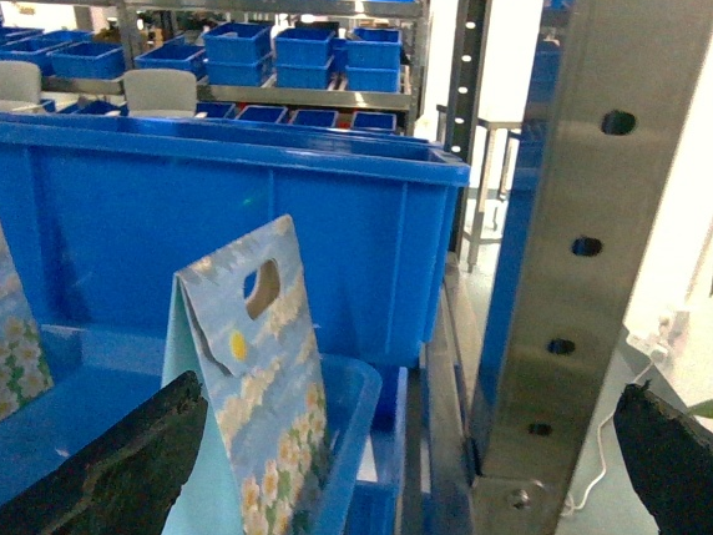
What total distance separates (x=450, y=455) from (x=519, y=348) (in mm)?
104

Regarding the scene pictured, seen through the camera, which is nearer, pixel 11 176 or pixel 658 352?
pixel 11 176

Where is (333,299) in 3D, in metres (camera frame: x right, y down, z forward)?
(-0.018, 0.026, 0.398)

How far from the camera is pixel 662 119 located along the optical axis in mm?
177

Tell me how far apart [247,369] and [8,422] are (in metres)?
0.241

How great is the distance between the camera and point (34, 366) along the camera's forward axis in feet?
1.186

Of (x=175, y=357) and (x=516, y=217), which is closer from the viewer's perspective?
(x=175, y=357)

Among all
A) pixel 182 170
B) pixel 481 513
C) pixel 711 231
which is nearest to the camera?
pixel 481 513

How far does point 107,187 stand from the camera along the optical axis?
39.1 centimetres

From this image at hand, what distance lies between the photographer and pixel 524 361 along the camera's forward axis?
0.749 ft

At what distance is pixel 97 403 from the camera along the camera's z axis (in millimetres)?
361

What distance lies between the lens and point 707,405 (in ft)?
3.003

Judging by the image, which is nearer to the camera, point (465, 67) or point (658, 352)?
point (465, 67)

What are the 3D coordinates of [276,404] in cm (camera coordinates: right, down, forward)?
(-3.7, 6.3, 23.0)

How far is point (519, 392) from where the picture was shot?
0.774ft

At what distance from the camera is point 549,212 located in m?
0.197

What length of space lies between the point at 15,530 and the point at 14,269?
356 millimetres

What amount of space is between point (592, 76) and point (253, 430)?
185mm

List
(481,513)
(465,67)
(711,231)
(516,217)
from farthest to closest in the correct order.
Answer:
(711,231)
(465,67)
(481,513)
(516,217)

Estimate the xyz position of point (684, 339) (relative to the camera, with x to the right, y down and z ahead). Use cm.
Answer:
(100.7, 22.2, 150.7)

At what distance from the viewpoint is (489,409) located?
252mm

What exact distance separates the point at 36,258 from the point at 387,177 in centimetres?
29.0
